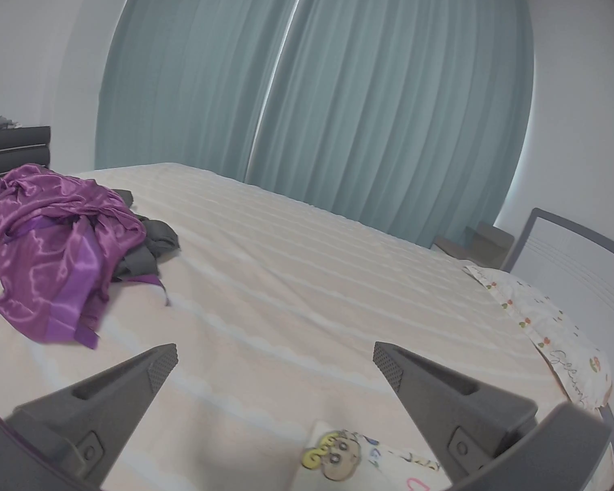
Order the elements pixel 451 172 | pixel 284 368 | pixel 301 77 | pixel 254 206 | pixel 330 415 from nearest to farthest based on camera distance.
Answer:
pixel 330 415 < pixel 284 368 < pixel 254 206 < pixel 301 77 < pixel 451 172

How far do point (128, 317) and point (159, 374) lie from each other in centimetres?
15.6

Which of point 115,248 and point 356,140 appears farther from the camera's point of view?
point 356,140

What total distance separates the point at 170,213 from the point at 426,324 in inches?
22.73

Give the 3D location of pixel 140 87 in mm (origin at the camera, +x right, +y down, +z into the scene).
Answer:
(-1243, -1254, 1049)

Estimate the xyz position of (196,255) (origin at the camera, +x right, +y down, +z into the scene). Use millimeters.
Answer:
(-178, 16, 309)

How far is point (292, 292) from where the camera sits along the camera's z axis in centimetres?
31.3

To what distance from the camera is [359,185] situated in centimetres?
120.0

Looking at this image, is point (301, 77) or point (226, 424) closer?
point (226, 424)

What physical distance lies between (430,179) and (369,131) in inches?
18.04

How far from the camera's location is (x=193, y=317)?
0.203 meters

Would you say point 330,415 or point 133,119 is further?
point 133,119

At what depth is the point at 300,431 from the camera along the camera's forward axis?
0.139 metres

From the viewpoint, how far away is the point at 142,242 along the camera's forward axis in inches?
8.66

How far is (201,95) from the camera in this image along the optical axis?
1072 mm

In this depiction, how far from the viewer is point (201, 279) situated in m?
0.263

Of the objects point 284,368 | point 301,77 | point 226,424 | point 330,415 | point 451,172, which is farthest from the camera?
point 451,172

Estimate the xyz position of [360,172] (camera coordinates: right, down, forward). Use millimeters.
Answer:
(312, -418, 1169)

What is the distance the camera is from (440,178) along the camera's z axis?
3.760ft

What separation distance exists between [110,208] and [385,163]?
1260 millimetres

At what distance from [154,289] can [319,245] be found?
1.298 ft

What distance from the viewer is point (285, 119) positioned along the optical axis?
3.596 ft

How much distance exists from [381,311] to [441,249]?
1.168m
